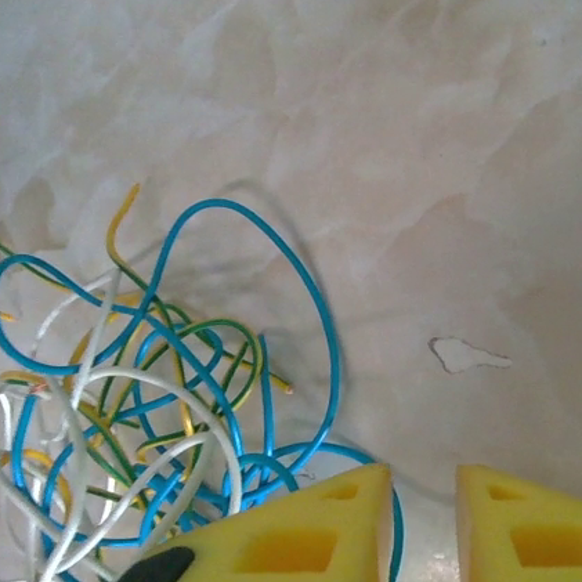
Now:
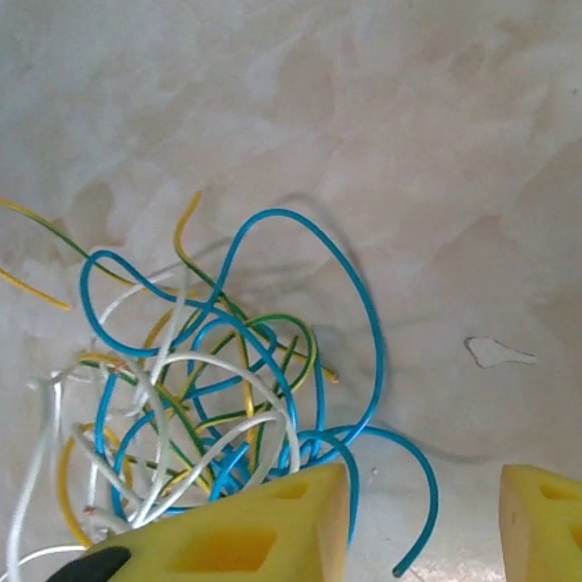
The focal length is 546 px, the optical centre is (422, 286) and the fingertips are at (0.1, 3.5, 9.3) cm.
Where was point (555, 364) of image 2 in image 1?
[532, 367]
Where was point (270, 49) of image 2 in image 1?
[205, 19]
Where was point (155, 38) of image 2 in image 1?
[87, 16]
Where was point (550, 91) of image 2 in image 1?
[516, 45]
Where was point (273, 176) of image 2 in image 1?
[215, 163]
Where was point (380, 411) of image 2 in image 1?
[338, 425]
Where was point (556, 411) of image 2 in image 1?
[535, 421]
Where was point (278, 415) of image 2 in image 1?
[210, 438]
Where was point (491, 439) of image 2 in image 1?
[462, 454]
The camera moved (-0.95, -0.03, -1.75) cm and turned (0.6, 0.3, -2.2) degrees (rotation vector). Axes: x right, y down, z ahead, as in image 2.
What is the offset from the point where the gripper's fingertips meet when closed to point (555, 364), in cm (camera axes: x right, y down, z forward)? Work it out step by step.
Same point in image 1: (532, 367)
Lens distortion: small
Without the rotation = (532, 367) rotated by (-0.6, -0.3, 2.2) degrees = (526, 377)
Shift in x = 526 - 555 = -29 px
Pixels from centre = 526 - 422 = 104 px
Depth = (focal length * move right - pixels from centre * move ahead) / shift = (546 * (-0.95) - 104 * (-1.75)) / (-29) = (-518.7 - (-182)) / (-29) = -336.7 / (-29) = 11.6 cm
Right of the camera = (x - centre x) * depth / focal length = (555 - 422) * 11.6 / 546 = 2.8 cm
Down from the camera = (y - centre y) * depth / focal length = (364 - 286) * 11.6 / 546 = 1.7 cm
Offset = (right, down, depth) - fingertips = (2.8, 1.7, 11.6) - (0.1, 3.5, 9.3) = (2.7, -1.8, 2.3) cm
Between the fingers? no
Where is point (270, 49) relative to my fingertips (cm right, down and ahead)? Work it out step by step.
Same point in image 1: (205, 19)
Lens distortion: small
Without the rotation = (205, 19) rotated by (-0.6, -0.3, 2.2) degrees = (213, 17)
Shift in x = 213 - 270 = -57 px
Pixels from centre = 213 - 422 = -209 px
Depth = (focal length * move right - pixels from centre * move ahead) / shift = (546 * (-0.95) - (-209) * (-1.75)) / (-57) = (-518.7 - 365.75) / (-57) = -884.45 / (-57) = 15.5 cm
Right of the camera = (x - centre x) * depth / focal length = (270 - 422) * 15.5 / 546 = -4.3 cm
Down from the camera = (y - centre y) * depth / focal length = (49 - 286) * 15.5 / 546 = -6.7 cm
Offset = (right, down, depth) - fingertips = (-4.3, -6.7, 15.5) - (0.1, 3.5, 9.3) = (-4.4, -10.2, 6.2) cm
Between the fingers? no
